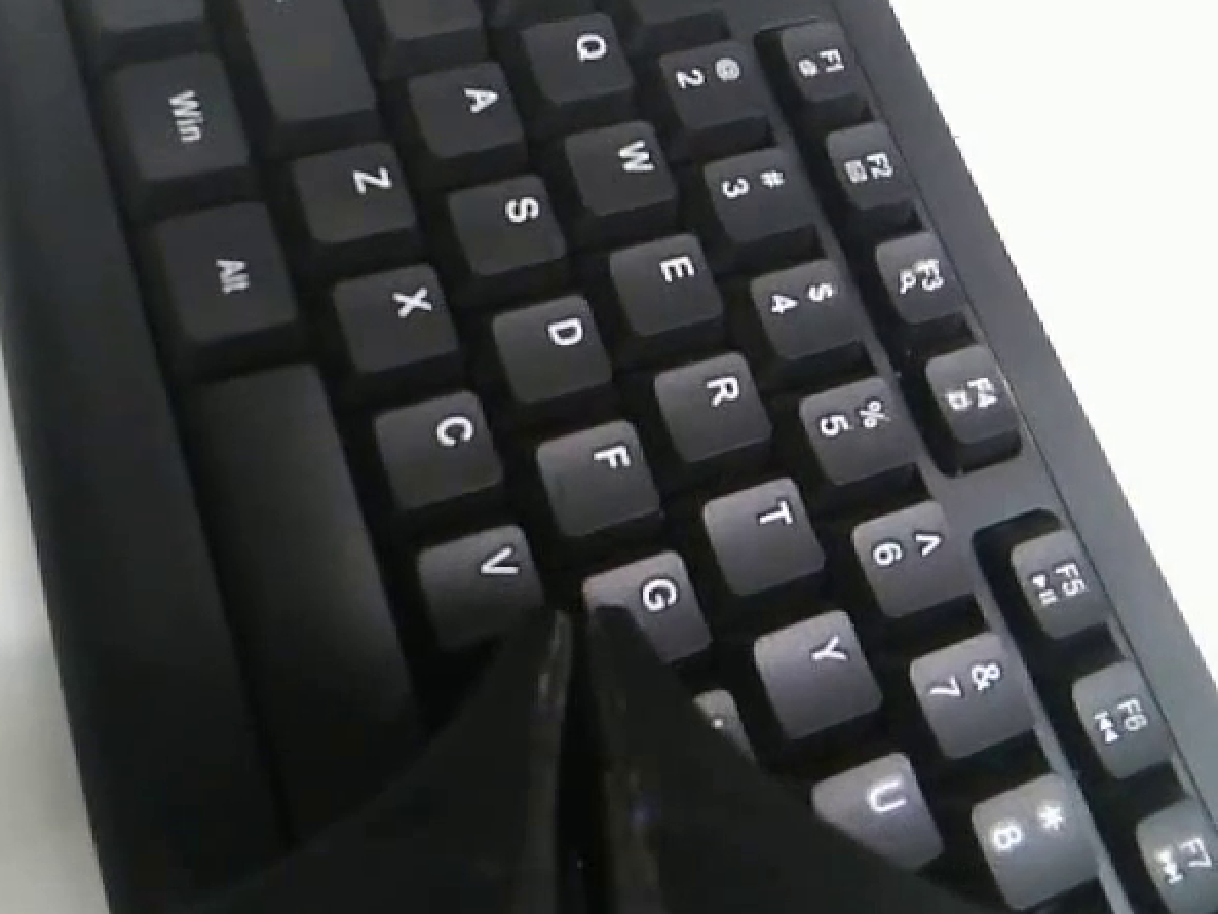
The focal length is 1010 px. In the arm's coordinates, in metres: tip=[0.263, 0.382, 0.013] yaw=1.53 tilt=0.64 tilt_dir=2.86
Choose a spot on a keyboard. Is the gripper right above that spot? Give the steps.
Keyboard: at (426, 319)
Where the gripper would land: (562, 734)
Offset right in the picture ~ -0.019 m
Offset up in the picture ~ 0.054 m
Picture right, in the arm's axes = (cos(yaw), sin(yaw)) = (cos(1.53), sin(1.53)) = (0.041, 0.999)
Picture up, in the arm's axes = (-sin(yaw), cos(yaw)) = (-0.999, 0.041)
Move = offset right * picture right + offset up * picture up = -0.019 * (0.041, 0.999) + 0.054 * (-0.999, 0.041) = (-0.055, -0.017) m
Goal = tip + move = (0.263, 0.382) + (-0.055, -0.017) = (0.208, 0.365) m
Distance to move = sqrt((-0.055)**2 + (-0.017)**2) = 0.058 m
Lined up (within 0.02 m)? 0.058 >= 0.02, so no
